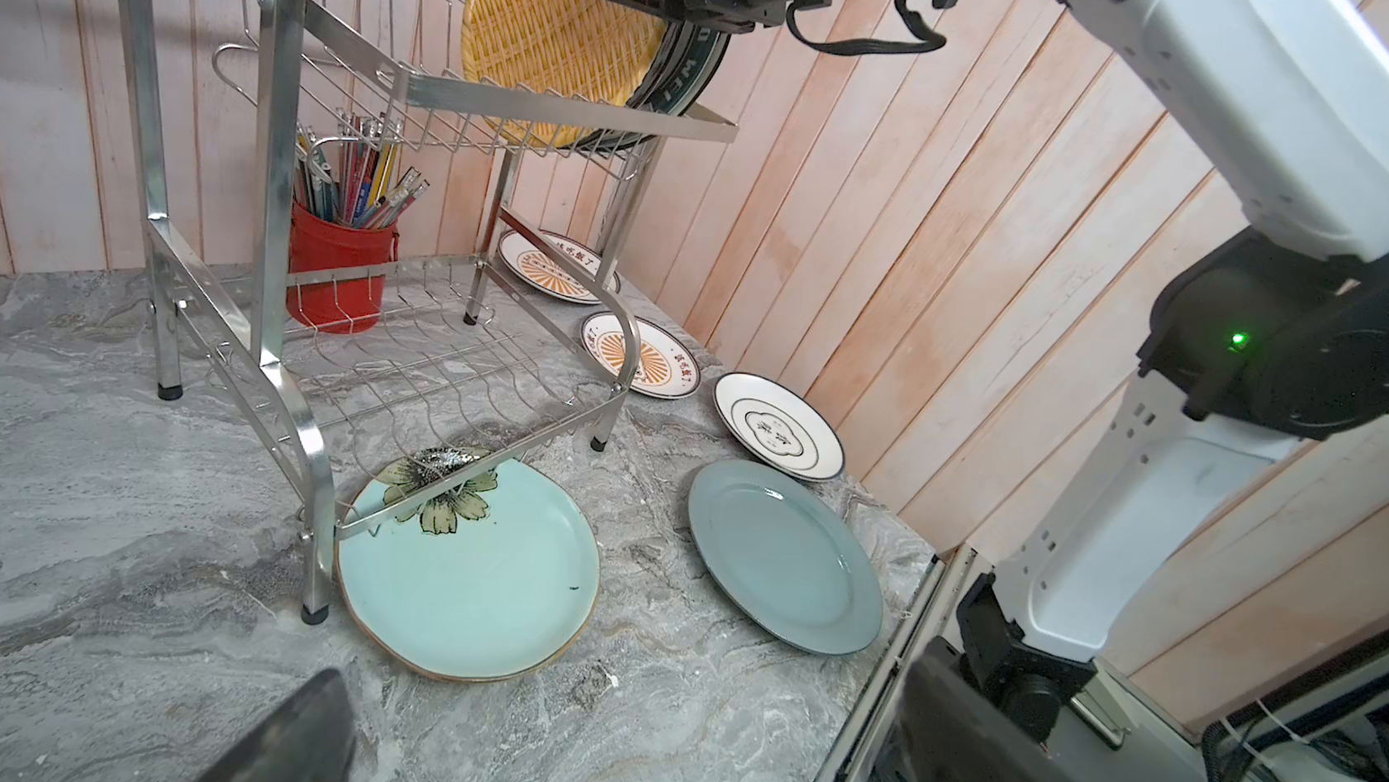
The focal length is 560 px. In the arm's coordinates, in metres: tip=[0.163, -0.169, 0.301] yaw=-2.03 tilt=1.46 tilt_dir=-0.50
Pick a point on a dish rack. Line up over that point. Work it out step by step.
Dish rack: pixel (273, 123)
Where the gripper would land: below the image
Offset right in the image ≈ -0.141 m
Offset up in the image ≈ 0.176 m
Image right, in the arm's axes = (cos(yaw), sin(yaw)) = (cos(-2.03), sin(-2.03)) = (-0.443, -0.896)
Image up, in the arm's axes = (-sin(yaw), cos(yaw)) = (0.896, -0.443)
Move = offset right × image right + offset up × image up = -0.141 × (-0.443, -0.896) + 0.176 × (0.896, -0.443) = (0.220, 0.048) m
Goal = tip + move = (0.163, -0.169) + (0.220, 0.048) = (0.383, -0.121) m
Length of the move = √(0.220² + 0.048²) = 0.225 m
Lined up before moving (within 0.02 m)? 0.225 ≥ 0.02, so no
